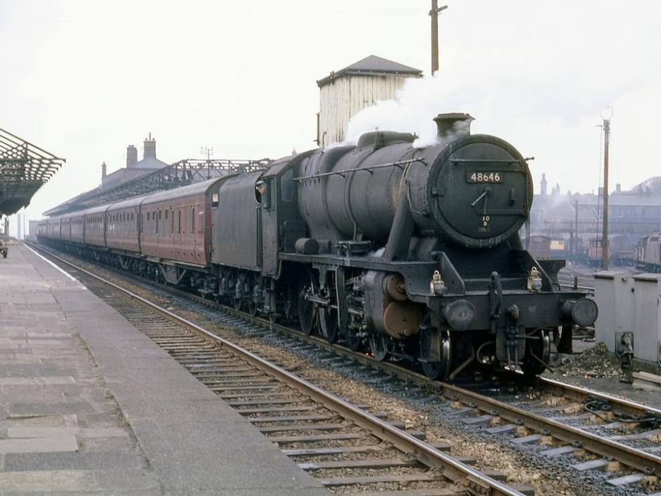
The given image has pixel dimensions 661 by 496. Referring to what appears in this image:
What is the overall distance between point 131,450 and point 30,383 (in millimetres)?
3237

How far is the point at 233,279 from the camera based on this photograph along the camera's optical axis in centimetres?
1793

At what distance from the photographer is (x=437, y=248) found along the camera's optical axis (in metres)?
9.47

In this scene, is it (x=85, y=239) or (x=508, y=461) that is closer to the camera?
(x=508, y=461)

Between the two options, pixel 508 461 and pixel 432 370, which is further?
pixel 432 370

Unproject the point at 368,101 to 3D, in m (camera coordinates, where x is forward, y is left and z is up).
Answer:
(29.95, -1.38, 5.27)

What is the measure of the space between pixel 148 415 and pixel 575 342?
324 inches

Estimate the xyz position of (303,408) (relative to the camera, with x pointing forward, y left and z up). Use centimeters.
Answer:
(811, 26, -156)

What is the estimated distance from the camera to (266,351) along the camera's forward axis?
489 inches

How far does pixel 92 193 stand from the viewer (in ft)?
226

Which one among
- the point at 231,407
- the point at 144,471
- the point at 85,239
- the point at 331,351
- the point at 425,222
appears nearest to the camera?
the point at 144,471

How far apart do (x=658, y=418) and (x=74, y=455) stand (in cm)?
485

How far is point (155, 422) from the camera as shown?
7.09m

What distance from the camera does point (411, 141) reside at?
11.5 metres

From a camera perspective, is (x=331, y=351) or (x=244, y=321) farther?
(x=244, y=321)

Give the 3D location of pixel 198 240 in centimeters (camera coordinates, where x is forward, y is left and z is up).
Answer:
(2016, 319, 19)

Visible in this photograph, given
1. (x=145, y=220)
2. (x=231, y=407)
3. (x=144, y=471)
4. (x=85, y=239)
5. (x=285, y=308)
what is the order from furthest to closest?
(x=85, y=239) → (x=145, y=220) → (x=285, y=308) → (x=231, y=407) → (x=144, y=471)

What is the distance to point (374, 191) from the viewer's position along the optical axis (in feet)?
34.4

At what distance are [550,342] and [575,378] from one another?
3.23 ft

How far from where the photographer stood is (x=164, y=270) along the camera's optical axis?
26.1 meters

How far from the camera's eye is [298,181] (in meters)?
13.7

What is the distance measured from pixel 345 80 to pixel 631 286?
20.9 meters

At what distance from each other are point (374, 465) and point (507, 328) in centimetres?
335
